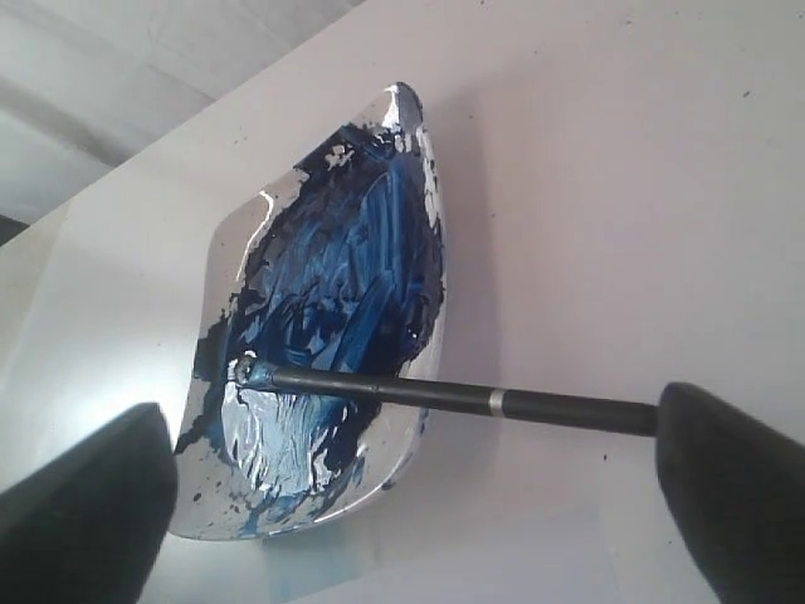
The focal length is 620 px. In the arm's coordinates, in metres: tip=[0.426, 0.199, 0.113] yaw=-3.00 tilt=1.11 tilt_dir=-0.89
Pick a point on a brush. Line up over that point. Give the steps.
Brush: pixel (453, 397)
Spot straight below the gripper: (671, 521)
Offset right in the picture ≈ -0.050 m
Offset up in the picture ≈ 0.040 m
Picture right, in the arm's axes = (cos(yaw), sin(yaw)) = (cos(-3.00), sin(-3.00)) = (-0.990, -0.141)
Picture up, in the arm's axes = (-sin(yaw), cos(yaw)) = (0.141, -0.990)
Move = offset right × picture right + offset up × picture up = -0.050 × (-0.990, -0.141) + 0.040 × (0.141, -0.990) = (0.055, -0.033) m
New position = tip + move = (0.426, 0.199) + (0.055, -0.033) = (0.481, 0.166) m
Distance to move = √(0.055² + (-0.033)²) = 0.064 m
Lined up before the move (within 0.02 m)? 0.064 ≥ 0.02, so no
